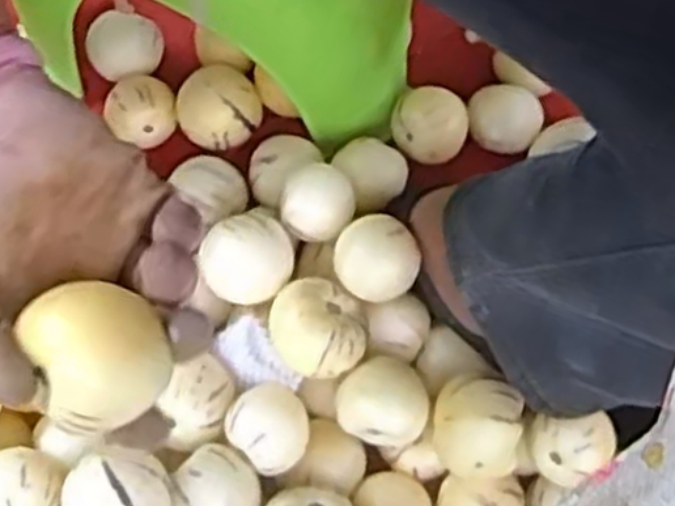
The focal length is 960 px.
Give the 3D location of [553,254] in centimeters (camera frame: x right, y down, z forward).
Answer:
(9.3, 0.0, 40.9)

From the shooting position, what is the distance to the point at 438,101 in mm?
633

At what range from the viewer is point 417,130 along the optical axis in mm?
627

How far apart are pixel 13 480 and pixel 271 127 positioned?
0.906 ft

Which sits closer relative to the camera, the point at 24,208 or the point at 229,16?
the point at 24,208

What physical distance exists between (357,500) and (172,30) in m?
0.337

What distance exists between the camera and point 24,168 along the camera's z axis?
36.1cm

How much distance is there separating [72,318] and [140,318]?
23 mm

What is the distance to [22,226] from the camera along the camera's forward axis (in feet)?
1.202

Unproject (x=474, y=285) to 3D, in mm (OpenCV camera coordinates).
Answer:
(74, 17, 515)

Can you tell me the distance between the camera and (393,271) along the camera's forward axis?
55.9cm

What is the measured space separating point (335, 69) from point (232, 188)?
11.0 cm

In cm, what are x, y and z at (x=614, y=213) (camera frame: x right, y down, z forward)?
(10.7, -1.6, 36.7)

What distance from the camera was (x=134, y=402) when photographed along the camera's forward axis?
347 mm

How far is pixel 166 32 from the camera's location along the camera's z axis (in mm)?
662

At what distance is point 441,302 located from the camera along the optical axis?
577 mm

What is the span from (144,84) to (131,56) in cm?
2.4

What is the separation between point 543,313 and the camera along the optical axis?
48.8 centimetres

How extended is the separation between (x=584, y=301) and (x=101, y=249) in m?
0.200
